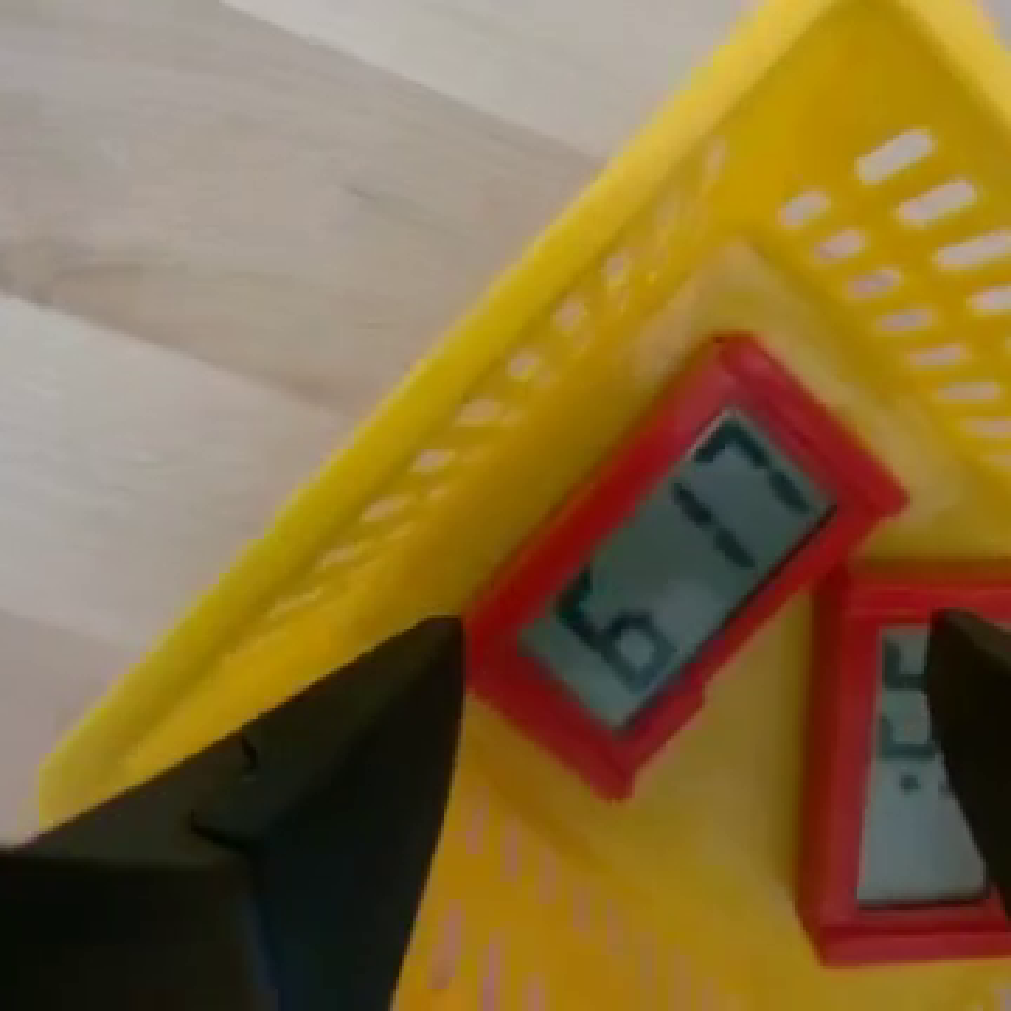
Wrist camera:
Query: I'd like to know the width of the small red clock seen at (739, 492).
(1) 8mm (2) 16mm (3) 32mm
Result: (3) 32mm
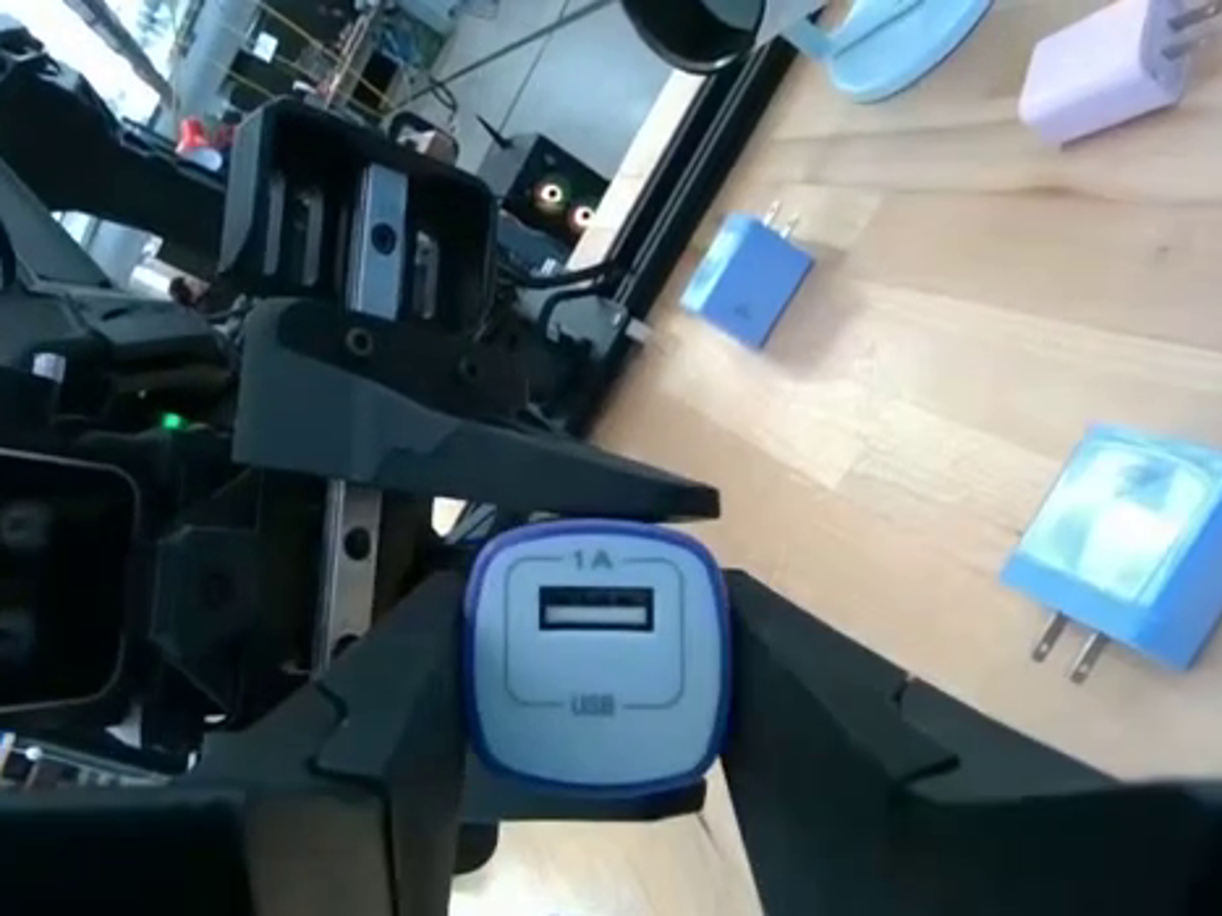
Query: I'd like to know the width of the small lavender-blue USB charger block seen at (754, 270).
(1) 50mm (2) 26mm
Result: (1) 50mm
